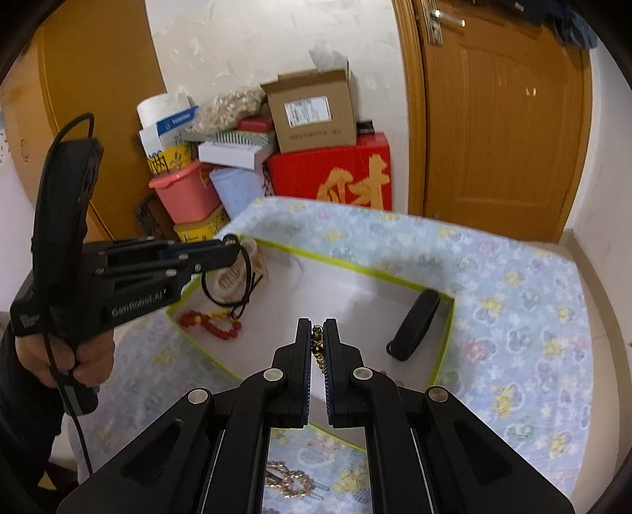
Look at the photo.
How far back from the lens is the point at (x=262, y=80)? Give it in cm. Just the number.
67.7
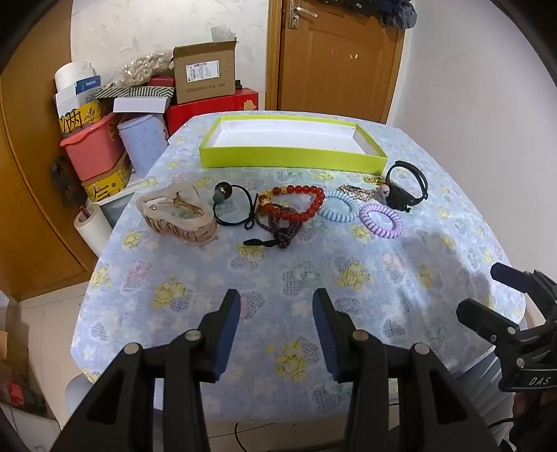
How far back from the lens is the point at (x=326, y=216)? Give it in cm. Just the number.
22.7
